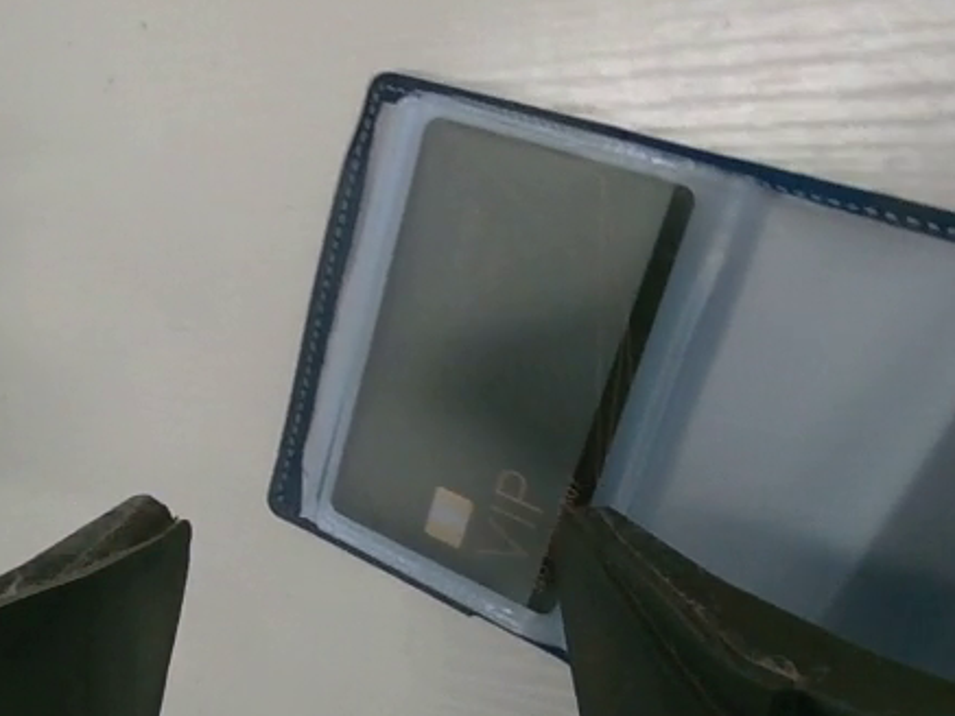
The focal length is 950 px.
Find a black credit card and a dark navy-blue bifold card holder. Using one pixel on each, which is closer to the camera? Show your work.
Black credit card: pixel (543, 232), depth ≈ 17.9 cm
Dark navy-blue bifold card holder: pixel (921, 407), depth ≈ 15.1 cm
Compare the depths: 15.1 < 17.9
Closer: dark navy-blue bifold card holder
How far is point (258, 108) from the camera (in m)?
0.222
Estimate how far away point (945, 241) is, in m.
0.149
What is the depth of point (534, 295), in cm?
18.2
